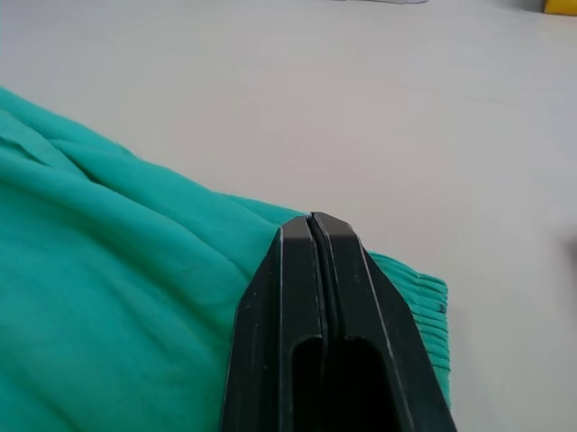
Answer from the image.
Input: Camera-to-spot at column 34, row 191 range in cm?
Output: 10.7
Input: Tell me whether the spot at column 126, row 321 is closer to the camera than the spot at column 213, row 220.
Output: Yes.
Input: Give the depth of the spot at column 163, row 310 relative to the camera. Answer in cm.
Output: 8.6
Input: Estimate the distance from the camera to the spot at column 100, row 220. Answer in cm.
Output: 10.0
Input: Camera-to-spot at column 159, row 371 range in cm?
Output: 7.7
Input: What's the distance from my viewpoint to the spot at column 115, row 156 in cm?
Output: 12.2
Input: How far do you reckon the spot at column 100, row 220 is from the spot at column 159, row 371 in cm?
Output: 4.7
